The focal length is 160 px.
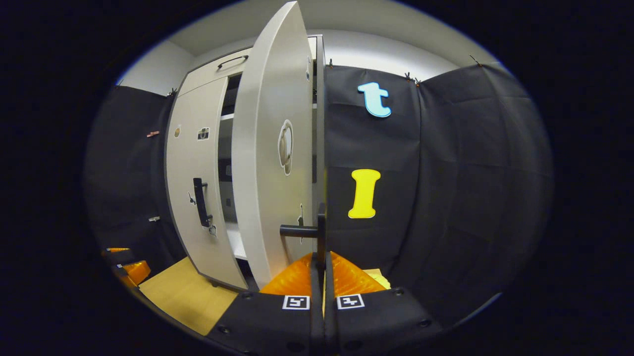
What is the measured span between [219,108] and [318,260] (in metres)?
0.29

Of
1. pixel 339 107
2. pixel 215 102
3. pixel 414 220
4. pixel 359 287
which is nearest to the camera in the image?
pixel 359 287

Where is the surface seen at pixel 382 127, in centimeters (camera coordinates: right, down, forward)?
(22.5, -21.8, 49.7)

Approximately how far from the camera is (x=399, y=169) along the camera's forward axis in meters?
0.55

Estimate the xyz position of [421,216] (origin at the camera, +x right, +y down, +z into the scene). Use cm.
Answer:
(46.6, 17.8, 59.0)

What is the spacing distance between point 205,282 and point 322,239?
555 mm

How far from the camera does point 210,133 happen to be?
21.0cm

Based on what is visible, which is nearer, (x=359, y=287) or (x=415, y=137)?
(x=359, y=287)

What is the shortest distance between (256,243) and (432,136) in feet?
2.53

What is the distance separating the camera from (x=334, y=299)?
63mm

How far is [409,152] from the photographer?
0.56 meters

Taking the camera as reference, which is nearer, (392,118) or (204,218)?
(204,218)

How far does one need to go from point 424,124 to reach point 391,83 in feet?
0.85

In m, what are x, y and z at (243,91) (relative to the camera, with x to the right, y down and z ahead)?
(-0.049, -0.068, 0.081)

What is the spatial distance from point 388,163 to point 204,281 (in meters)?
0.80

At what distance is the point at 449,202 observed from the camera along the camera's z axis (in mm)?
556

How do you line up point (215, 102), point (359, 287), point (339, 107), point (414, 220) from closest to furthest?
point (359, 287), point (215, 102), point (339, 107), point (414, 220)

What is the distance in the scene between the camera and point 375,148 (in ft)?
1.63

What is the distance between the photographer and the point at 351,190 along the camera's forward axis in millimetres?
487

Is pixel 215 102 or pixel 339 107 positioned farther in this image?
pixel 339 107

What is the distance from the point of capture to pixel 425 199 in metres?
0.58

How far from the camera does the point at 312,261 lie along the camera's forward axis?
0.11 meters

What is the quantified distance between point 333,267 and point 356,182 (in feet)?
1.34
